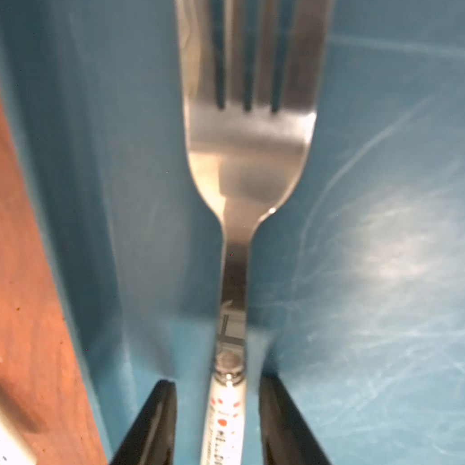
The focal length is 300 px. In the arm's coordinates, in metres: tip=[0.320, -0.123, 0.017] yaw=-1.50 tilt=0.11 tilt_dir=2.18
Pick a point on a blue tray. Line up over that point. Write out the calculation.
Blue tray: at (449, 266)
Where the gripper would land: (223, 381)
Offset right in the image ≈ 0.049 m
Offset up in the image ≈ 0.051 m
Image right, in the arm's axes = (cos(yaw), sin(yaw)) = (cos(-1.50), sin(-1.50)) = (0.071, -0.997)
Image up, in the arm's axes = (-sin(yaw), cos(yaw)) = (0.997, 0.071)
Move = offset right × image right + offset up × image up = 0.049 × (0.071, -0.997) + 0.051 × (0.997, 0.071) = (0.054, -0.045) m
Target = tip + move = (0.320, -0.123) + (0.054, -0.045) = (0.374, -0.168) m
Distance to move = √(0.054² + (-0.045)²) = 0.070 m
Lined up before moving (within 0.02 m)? 0.070 ≥ 0.02, so no
